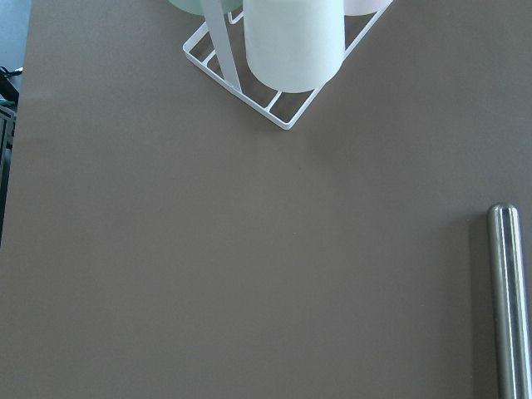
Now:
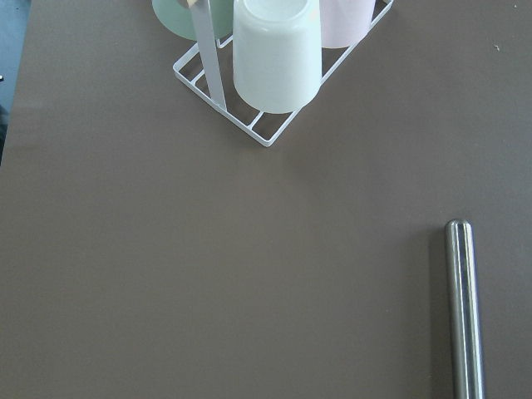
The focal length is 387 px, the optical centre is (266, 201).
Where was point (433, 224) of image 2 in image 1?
[473, 209]
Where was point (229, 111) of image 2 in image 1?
[244, 93]
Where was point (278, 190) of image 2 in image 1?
[300, 177]
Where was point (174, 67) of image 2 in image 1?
[184, 48]
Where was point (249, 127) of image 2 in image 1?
[267, 109]
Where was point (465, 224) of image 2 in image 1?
[511, 208]
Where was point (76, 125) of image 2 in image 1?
[85, 114]
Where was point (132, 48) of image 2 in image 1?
[140, 29]
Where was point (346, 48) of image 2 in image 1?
[372, 14]
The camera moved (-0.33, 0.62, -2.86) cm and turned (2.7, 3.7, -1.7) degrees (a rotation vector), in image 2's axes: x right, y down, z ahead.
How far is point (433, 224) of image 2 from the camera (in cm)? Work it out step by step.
Match in image 1: (473, 209)
Lens distortion: small
Without the rotation = (473, 209) rotated by (-2.7, -3.7, 1.7) degrees = (442, 232)
Shift in x = 442 − 433 = 9 px, too small to triangulate
Estimated depth ≈ 38.8 cm
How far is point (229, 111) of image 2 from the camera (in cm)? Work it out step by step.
Match in image 1: (244, 93)
Lens distortion: small
Without the rotation = (244, 93) rotated by (-2.7, -3.7, 1.7) degrees = (222, 111)
Shift in x = 222 − 229 = -7 px, too small to triangulate
Estimated depth ≈ 41.0 cm
